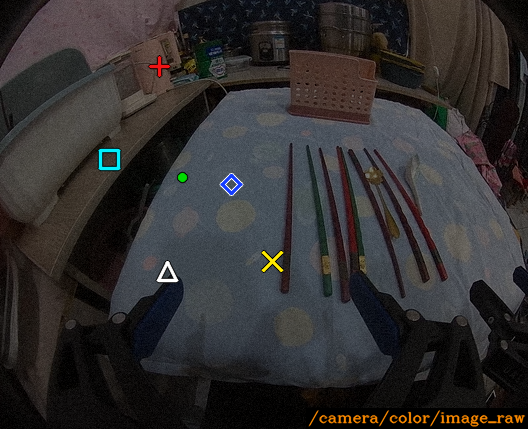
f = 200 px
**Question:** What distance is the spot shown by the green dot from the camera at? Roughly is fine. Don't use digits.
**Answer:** twenty-nine centimetres

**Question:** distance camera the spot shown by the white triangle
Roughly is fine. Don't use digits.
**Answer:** nineteen centimetres

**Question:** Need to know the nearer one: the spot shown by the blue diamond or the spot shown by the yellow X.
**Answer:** the spot shown by the yellow X

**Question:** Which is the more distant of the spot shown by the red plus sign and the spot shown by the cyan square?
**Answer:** the spot shown by the red plus sign

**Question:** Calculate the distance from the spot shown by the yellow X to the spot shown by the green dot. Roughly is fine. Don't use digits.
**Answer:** nineteen centimetres

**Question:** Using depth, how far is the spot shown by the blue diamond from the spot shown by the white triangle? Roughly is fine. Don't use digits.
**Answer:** fourteen centimetres

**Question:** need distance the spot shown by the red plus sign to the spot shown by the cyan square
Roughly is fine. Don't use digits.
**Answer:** fifty centimetres

